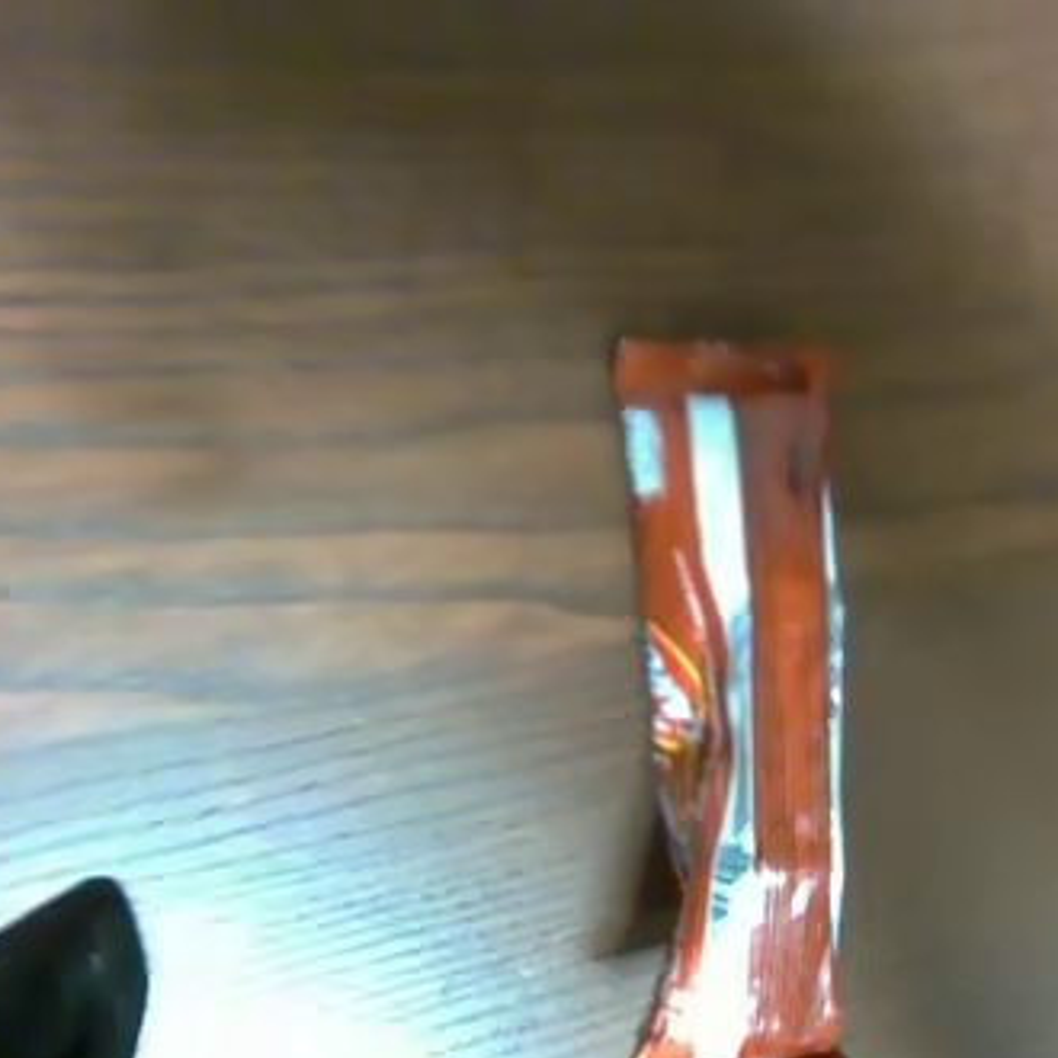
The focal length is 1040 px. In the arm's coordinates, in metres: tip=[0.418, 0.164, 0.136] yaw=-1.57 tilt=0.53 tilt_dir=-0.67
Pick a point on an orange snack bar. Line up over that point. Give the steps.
Orange snack bar: at (732, 735)
Going straight down, the gripper lands at: (396, 717)
Gap right in the image ≈ 0.066 m
Gap up in the image ≈ -0.001 m
Image right, in the arm's axes = (cos(yaw), sin(yaw)) = (cos(-1.57), sin(-1.57)) = (0.001, -1.000)
Image up, in the arm's axes = (-sin(yaw), cos(yaw)) = (1.000, 0.001)
Move = gap right × image right + gap up × image up = 0.066 × (0.001, -1.000) + (-0.001) × (1.000, 0.001) = (-0.001, -0.066) m
New position = tip + move = (0.418, 0.164) + (-0.001, -0.066) = (0.417, 0.098) m
Length of the move = √((-0.001)² + (-0.066)²) = 0.066 m
Lined up already (within 0.02 m)? 0.066 ≥ 0.02, so no
